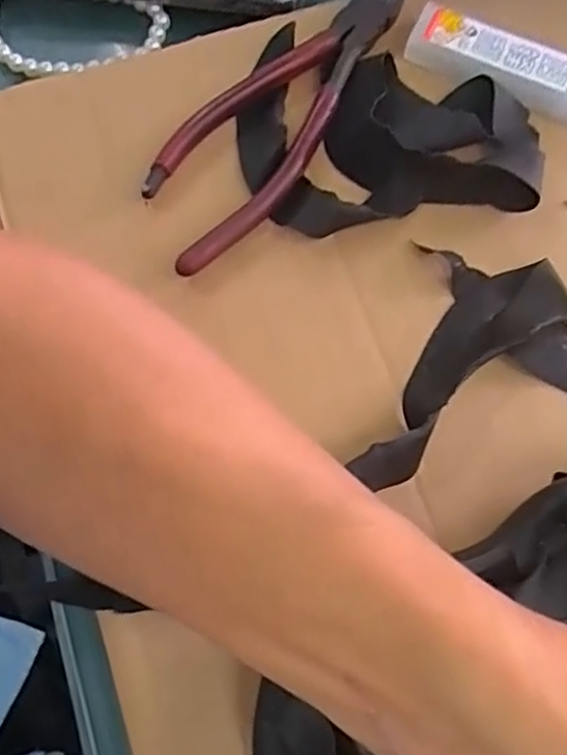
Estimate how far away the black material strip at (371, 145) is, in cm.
28.1
